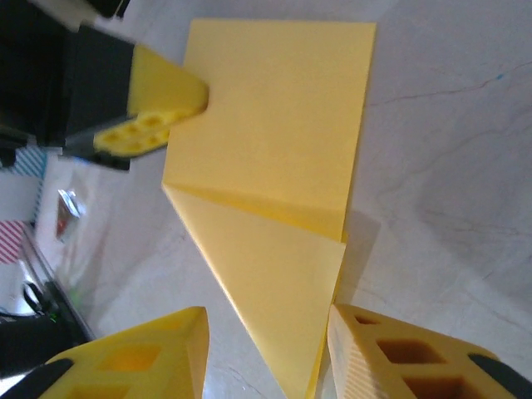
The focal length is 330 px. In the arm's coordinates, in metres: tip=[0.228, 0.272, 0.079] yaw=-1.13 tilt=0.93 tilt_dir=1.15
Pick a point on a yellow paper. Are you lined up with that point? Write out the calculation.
Yellow paper: pixel (259, 168)
Spot straight below the gripper: (370, 302)
Offset right in the picture ≈ -0.040 m
Offset up in the picture ≈ 0.064 m
Picture right, in the arm's axes = (cos(yaw), sin(yaw)) = (cos(-1.13), sin(-1.13)) = (0.427, -0.904)
Picture up, in the arm's axes = (-sin(yaw), cos(yaw)) = (0.904, 0.427)
Move = offset right * picture right + offset up * picture up = -0.040 * (0.427, -0.904) + 0.064 * (0.904, 0.427) = (0.041, 0.063) m
Target = tip + move = (0.228, 0.272) + (0.041, 0.063) = (0.269, 0.335) m
Length of the move = sqrt(0.041^2 + 0.063^2) = 0.075 m
Lined up (within 0.02 m)? 0.075 >= 0.02, so no
